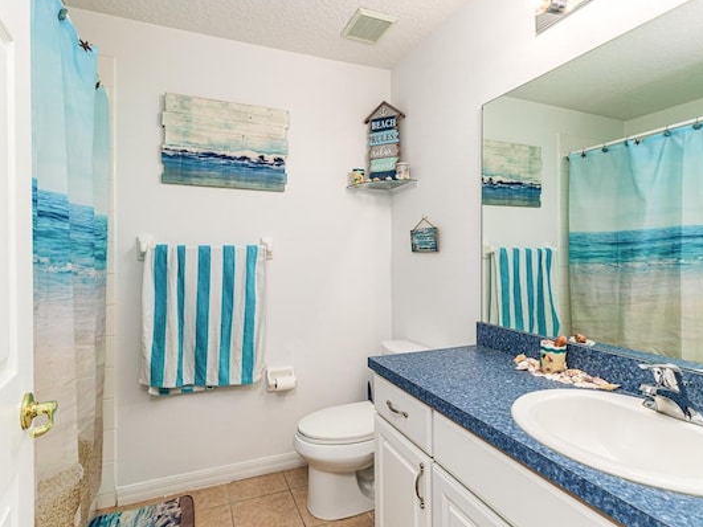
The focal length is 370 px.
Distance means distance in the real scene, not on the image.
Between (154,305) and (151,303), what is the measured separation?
0.02 metres

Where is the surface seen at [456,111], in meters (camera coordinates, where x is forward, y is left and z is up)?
(1.84, -0.51, 0.74)

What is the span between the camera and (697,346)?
1041 millimetres

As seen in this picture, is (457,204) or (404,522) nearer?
(404,522)

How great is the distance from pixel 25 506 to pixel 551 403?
4.05 feet

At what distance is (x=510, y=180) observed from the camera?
62.3 inches

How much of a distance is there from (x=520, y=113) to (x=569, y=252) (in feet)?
1.94

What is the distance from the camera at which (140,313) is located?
6.15 feet

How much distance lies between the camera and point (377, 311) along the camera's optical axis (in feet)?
7.87

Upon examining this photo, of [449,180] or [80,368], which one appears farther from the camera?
[449,180]

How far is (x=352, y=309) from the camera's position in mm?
2325

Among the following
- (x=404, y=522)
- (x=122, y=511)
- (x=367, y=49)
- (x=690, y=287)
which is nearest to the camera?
(x=690, y=287)

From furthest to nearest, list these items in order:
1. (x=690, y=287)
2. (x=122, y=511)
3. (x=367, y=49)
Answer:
(x=367, y=49), (x=122, y=511), (x=690, y=287)

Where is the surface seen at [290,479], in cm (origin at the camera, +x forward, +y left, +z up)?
(207, 34, -120)

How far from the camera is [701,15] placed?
104 cm

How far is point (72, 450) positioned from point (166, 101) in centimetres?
159

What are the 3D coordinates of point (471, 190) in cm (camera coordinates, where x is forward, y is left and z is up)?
(177, -56, 35)

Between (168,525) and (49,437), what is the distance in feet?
2.84

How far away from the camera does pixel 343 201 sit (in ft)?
7.50

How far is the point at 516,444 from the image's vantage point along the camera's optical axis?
82 centimetres

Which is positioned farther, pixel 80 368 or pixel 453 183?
pixel 453 183

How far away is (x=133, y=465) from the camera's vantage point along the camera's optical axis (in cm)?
185

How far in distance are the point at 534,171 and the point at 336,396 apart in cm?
164
